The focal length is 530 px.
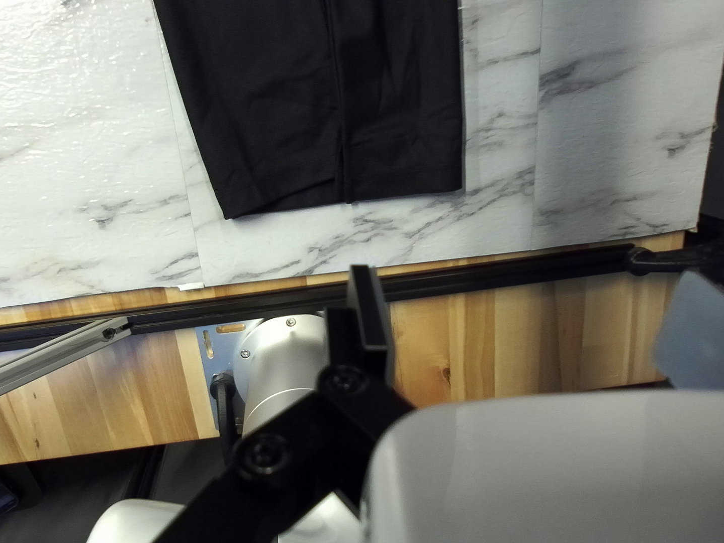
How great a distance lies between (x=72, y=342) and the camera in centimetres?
43.1

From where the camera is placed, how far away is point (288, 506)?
95 millimetres

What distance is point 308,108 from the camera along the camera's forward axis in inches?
17.17

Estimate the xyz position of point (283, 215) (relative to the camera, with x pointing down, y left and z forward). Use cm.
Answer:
(-5.0, 7.0, 47.0)

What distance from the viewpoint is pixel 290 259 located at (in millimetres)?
485

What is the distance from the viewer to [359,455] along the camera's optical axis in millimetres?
104

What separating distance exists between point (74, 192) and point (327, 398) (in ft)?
1.385

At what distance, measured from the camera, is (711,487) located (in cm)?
7.1

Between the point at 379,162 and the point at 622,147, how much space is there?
0.215 meters

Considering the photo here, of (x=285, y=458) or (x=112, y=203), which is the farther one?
(x=112, y=203)

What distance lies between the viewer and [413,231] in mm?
493

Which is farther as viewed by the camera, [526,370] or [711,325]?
[526,370]

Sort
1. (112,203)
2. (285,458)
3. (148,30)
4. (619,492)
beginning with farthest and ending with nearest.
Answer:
(112,203), (148,30), (285,458), (619,492)

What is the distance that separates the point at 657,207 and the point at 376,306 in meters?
0.481

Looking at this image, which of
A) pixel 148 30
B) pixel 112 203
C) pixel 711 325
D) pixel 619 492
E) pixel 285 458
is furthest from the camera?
pixel 112 203

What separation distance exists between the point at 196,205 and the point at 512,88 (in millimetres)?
286

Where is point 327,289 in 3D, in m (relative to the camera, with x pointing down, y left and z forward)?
(0.017, 0.033, 0.502)

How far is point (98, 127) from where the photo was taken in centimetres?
42.1

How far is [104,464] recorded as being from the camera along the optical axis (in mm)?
971

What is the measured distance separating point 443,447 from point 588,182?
0.478m

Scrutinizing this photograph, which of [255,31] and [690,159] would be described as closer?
[255,31]

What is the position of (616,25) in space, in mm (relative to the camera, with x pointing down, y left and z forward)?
(-199, -203, 457)

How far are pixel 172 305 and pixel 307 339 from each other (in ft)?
0.446
